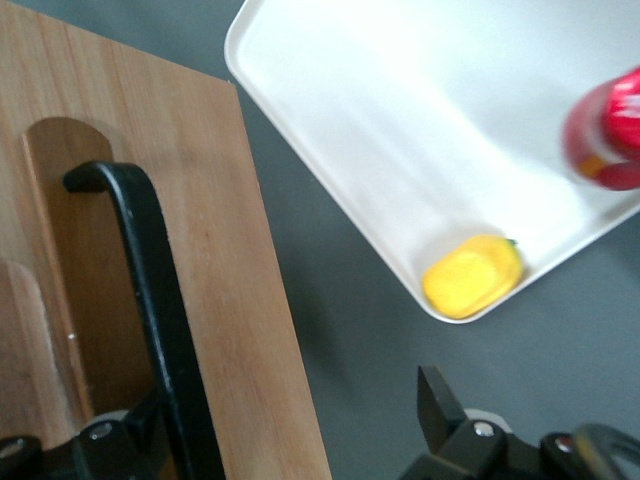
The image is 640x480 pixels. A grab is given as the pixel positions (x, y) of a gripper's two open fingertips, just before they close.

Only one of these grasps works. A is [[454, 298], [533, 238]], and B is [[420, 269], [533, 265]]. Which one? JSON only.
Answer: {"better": "B", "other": "finger_hits_object"}

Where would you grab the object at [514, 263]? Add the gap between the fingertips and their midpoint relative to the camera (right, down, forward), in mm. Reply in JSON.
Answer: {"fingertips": [[452, 230], [475, 330]], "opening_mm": 87, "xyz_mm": [117, 34, 324]}

